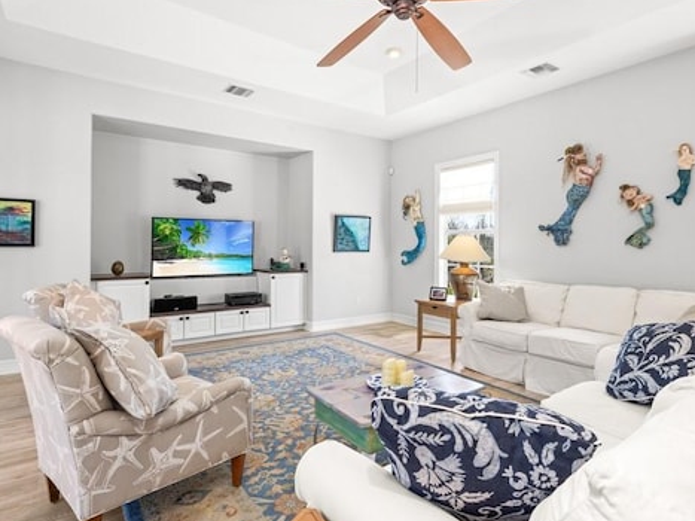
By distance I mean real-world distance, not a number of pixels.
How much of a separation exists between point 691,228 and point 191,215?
5.35 m

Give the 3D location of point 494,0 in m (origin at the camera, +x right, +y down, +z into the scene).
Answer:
(1.25, -2.20, 3.36)

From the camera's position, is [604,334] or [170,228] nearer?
[604,334]

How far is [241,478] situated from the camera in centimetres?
211

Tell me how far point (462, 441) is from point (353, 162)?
551 cm

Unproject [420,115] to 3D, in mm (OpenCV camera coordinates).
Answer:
(928, -1862, 5131)

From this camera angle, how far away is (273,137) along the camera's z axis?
5.26 metres

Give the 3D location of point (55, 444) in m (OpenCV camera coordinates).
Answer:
(-1.17, 0.73, 1.67)

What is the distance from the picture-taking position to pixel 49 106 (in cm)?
387

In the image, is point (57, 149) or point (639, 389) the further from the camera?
point (57, 149)

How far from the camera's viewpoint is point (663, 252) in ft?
11.7

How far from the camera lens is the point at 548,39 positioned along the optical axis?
3.37 m

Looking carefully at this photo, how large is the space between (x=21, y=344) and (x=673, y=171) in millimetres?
4589

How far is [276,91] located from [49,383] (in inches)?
144

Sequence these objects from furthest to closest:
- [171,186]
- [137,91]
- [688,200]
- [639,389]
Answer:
[171,186], [137,91], [688,200], [639,389]

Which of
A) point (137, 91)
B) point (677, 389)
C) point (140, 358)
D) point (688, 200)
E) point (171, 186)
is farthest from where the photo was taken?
point (171, 186)

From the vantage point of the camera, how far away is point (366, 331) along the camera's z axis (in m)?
5.71

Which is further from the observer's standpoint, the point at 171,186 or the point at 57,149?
the point at 171,186

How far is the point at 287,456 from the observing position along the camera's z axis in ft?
7.78

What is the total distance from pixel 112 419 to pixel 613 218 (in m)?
4.26

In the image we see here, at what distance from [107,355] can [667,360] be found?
8.00ft

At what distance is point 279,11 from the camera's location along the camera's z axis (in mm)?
3461

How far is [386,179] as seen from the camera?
644 centimetres
